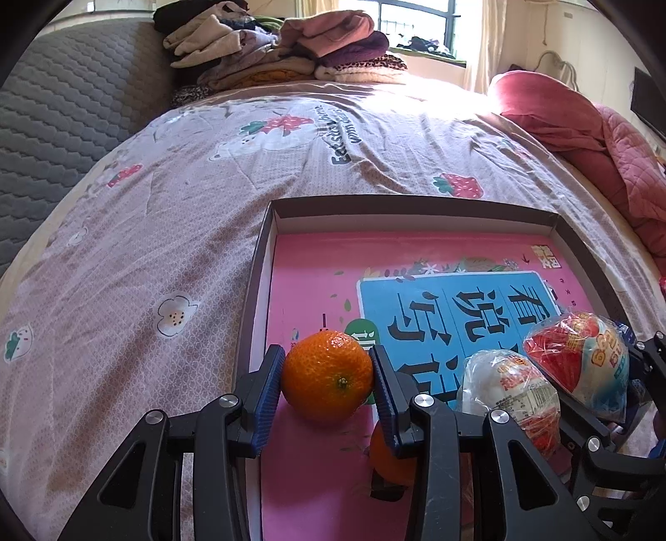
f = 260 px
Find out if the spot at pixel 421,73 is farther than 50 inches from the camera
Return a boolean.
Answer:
True
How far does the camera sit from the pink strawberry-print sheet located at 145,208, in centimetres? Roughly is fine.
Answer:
22 centimetres
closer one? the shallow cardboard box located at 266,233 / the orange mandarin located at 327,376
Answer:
The orange mandarin
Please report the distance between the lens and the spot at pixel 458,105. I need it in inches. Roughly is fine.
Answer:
20 inches
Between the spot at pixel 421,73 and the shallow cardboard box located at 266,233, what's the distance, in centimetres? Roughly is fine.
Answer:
281 centimetres
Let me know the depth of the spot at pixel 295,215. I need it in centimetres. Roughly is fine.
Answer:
19 centimetres
